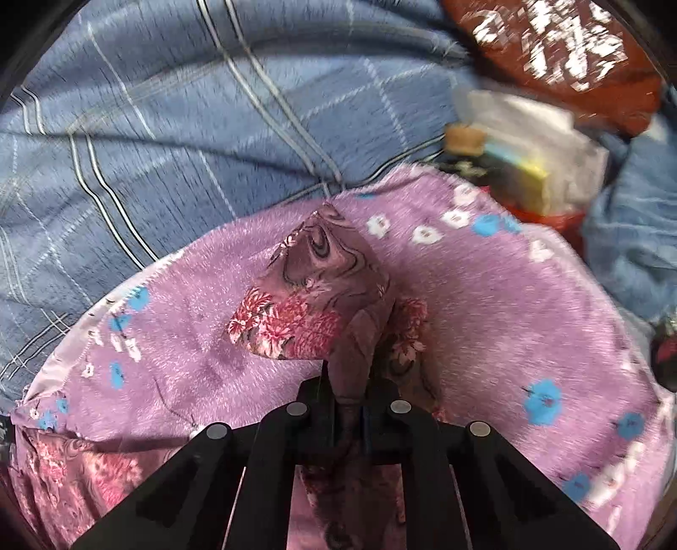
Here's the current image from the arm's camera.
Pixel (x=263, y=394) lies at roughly 0.10 m from the camera.
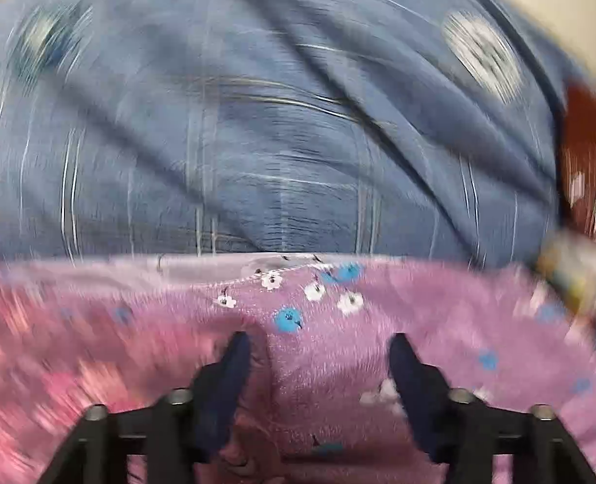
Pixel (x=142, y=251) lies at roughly 0.26 m from the camera.
